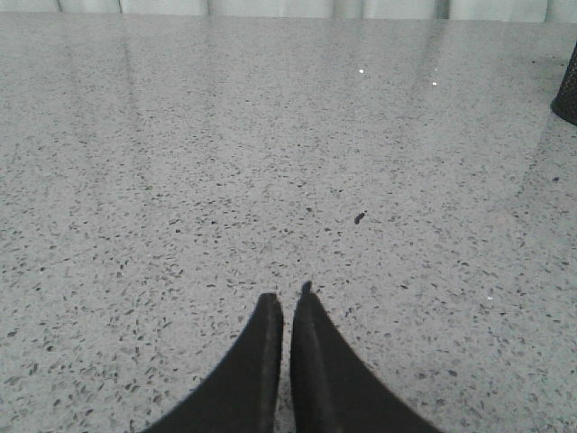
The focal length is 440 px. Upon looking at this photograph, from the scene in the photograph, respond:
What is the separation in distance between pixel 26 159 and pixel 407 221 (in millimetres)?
218

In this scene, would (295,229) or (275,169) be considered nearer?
(295,229)

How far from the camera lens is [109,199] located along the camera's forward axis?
0.754 ft

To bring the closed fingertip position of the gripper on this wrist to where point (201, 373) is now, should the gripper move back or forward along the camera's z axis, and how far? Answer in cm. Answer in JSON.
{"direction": "forward", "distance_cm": 3.5}

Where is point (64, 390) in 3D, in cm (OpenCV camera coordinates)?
(-7.2, 6.2, 14.5)

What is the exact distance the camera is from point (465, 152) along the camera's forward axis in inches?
11.24

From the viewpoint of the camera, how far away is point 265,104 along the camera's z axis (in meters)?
0.339

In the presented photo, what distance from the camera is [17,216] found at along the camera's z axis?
21.7 cm

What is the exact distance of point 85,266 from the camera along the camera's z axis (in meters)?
0.190

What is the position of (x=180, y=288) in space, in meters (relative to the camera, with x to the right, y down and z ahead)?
(-0.044, 0.037, 0.182)

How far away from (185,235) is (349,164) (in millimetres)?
111

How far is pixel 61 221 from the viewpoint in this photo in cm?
21.4

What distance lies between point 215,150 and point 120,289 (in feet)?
0.392

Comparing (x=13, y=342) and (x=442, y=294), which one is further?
(x=442, y=294)

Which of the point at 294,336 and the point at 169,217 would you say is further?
the point at 169,217

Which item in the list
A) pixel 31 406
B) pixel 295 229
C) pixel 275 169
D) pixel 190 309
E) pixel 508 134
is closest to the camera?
pixel 31 406

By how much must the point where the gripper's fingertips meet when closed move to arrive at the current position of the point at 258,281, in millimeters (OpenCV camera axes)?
(-12, 2, 70)

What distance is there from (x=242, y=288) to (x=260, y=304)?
0.264ft

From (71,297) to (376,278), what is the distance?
123 mm

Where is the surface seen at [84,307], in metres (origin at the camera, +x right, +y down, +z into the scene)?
(-0.079, 0.042, 0.172)

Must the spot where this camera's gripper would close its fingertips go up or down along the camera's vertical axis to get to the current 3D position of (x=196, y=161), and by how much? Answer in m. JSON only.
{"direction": "up", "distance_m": 0.055}

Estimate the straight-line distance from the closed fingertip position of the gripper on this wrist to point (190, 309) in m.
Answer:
0.069

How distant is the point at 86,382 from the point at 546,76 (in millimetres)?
435

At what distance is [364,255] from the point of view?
0.659ft

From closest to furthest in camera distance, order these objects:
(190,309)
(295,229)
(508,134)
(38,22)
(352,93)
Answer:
(190,309), (295,229), (508,134), (352,93), (38,22)

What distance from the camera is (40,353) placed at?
0.155 m

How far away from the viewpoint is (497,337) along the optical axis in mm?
167
